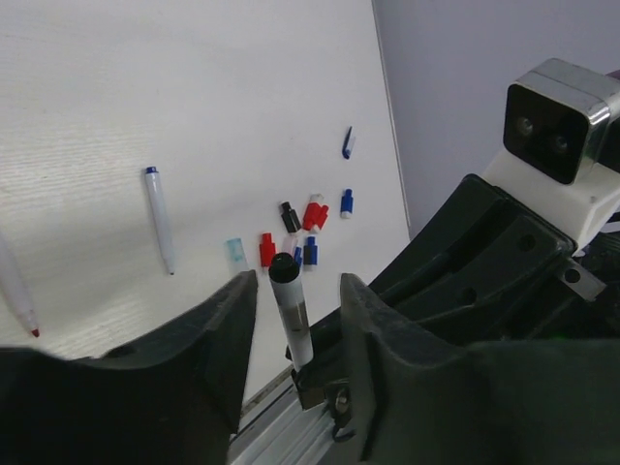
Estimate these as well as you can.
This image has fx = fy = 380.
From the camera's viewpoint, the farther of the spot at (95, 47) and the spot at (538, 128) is the spot at (95, 47).
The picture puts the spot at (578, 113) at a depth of 14.2 cm.
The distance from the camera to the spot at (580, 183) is 16.4 cm.
